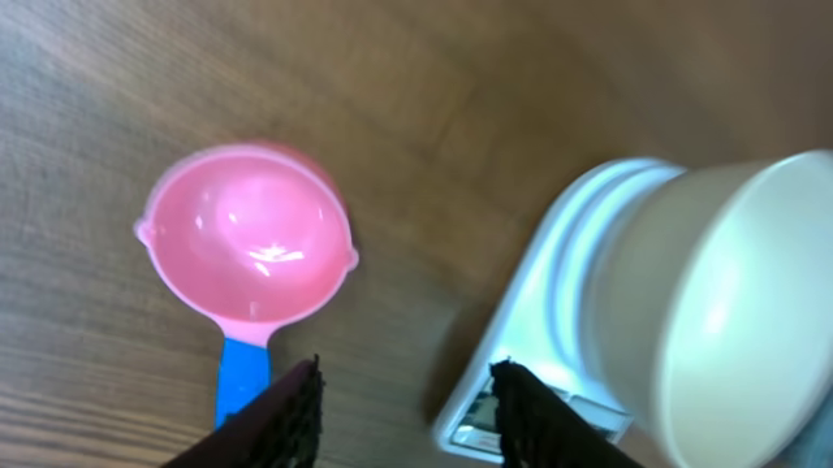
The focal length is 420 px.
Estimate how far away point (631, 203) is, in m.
0.225
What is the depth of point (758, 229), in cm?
25.3
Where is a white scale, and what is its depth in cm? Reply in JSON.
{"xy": [534, 333], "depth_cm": 24.6}
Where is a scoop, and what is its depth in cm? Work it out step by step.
Location: (244, 226)
Edges: (182, 300), (349, 230)
Apparent span = sqrt((349 - 182)^2 + (300 - 230)^2) = 181 px
Actual span: about 6.8 cm
Distance = focal length * actual span / apparent span = 420 * 6.8 / 181 = 15.8 cm
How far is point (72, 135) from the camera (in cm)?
16.0
